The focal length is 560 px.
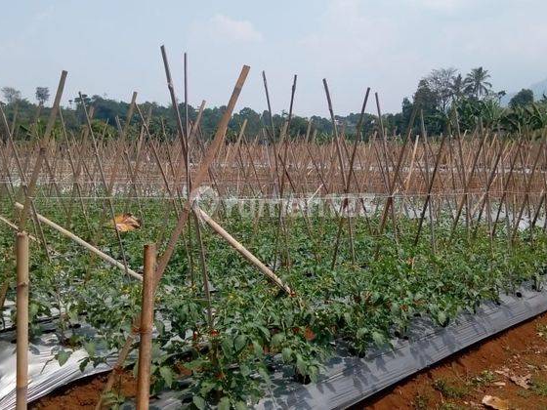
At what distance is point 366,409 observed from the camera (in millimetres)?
2951

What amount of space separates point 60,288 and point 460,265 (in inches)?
105

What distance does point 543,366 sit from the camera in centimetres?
385

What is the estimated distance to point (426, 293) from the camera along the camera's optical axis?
3.45 meters

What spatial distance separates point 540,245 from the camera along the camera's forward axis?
5.26 meters

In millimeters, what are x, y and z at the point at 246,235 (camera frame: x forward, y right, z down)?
(5388, -260, 298)

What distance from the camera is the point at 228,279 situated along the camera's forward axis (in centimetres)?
334

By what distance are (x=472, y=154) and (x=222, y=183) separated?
398 centimetres

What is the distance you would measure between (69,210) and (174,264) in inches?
43.9

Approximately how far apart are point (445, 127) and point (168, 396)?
2873 millimetres

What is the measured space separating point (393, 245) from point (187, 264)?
156 cm

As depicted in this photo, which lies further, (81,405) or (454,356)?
(454,356)

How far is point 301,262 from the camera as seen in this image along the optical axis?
13.5 ft

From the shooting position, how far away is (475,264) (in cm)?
424

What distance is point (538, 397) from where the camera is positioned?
3327 mm

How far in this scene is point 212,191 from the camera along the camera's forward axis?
5.52 m

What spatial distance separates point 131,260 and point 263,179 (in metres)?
6.40

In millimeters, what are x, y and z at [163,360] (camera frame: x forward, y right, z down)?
(2306, -454, 643)

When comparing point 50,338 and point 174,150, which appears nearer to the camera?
point 50,338

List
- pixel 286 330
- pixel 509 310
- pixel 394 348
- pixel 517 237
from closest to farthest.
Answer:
pixel 286 330
pixel 394 348
pixel 509 310
pixel 517 237

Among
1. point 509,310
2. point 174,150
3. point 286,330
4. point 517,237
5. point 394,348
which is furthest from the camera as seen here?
point 174,150

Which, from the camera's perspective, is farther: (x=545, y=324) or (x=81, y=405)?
(x=545, y=324)

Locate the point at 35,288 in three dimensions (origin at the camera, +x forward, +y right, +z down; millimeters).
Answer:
(3087, -1310, 460)
